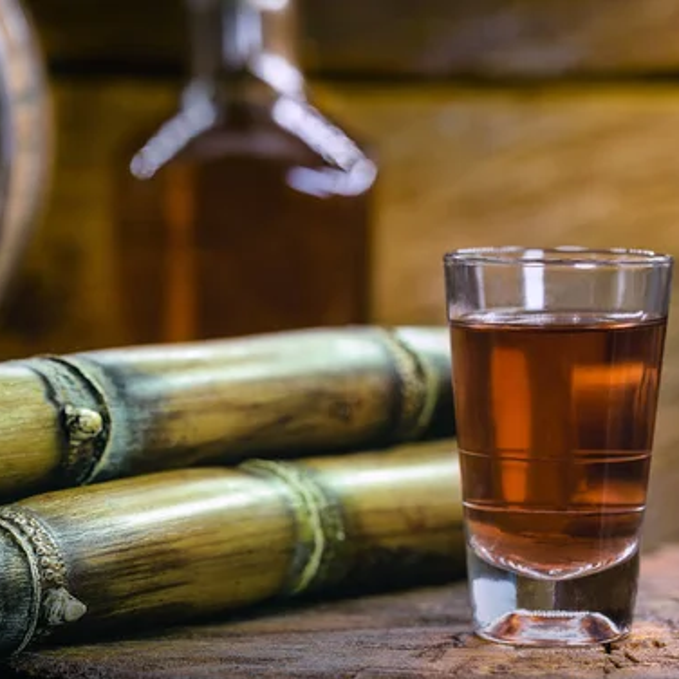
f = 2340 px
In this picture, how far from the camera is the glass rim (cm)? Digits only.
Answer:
52.0
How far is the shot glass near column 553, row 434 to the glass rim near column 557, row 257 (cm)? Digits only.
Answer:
6.2
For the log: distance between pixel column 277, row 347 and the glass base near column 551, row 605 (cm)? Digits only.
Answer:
9.2
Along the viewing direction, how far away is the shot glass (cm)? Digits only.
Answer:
47.2
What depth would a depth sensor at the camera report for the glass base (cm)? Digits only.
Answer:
47.5
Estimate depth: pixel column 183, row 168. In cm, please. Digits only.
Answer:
70.6
